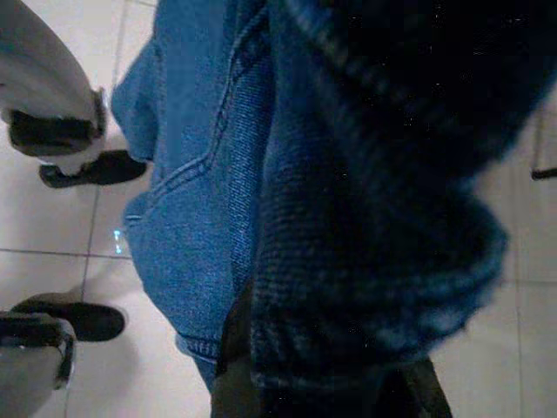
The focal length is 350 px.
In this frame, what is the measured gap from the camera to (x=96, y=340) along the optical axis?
0.625 meters

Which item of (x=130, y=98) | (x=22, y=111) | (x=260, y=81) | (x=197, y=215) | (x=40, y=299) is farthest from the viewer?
(x=40, y=299)

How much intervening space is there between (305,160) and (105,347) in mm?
697

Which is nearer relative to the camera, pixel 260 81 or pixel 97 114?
pixel 260 81

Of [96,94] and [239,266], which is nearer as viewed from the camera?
[239,266]

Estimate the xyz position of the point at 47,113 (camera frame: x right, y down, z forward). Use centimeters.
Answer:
(-21.7, -9.0, 33.4)

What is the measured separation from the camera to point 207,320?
110 millimetres

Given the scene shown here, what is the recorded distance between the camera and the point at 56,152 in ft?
1.248

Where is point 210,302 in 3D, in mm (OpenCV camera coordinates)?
(-20, 30, 109)

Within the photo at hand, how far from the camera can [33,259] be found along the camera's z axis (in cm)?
61.5

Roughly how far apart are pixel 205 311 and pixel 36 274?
64.3 cm

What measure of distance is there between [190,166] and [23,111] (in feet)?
0.965

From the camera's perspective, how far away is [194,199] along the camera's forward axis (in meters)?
0.120

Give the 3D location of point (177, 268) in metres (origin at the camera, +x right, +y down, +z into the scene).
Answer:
(-0.035, 0.022, 0.125)

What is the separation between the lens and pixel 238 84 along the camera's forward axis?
90mm

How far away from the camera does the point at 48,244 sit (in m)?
0.623

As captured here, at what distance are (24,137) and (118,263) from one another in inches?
13.98

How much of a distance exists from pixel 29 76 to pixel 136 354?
51.3cm

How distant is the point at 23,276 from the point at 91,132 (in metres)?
0.382

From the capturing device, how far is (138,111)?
0.223 meters

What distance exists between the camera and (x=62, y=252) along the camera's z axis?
0.628 meters

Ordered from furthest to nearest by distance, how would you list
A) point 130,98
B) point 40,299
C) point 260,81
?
point 40,299 > point 130,98 > point 260,81
